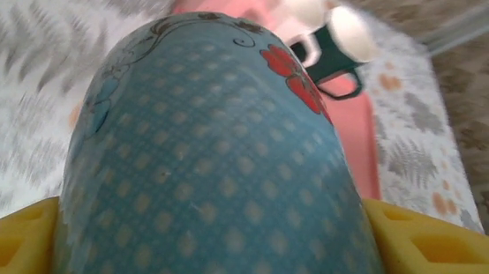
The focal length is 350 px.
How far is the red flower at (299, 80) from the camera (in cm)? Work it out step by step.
True size ≈ 2.2 cm
Opposite edges: (268, 48), (326, 108)
Size in the image = √((326 − 268)² + (108 − 48)²) = 83 px
Distance from the camera = focal length × true size ÷ size in the image = 350 × 2.2 ÷ 83 = 9.3 cm
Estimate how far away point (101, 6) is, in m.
0.40
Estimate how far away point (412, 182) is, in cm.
58.7
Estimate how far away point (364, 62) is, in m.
0.43
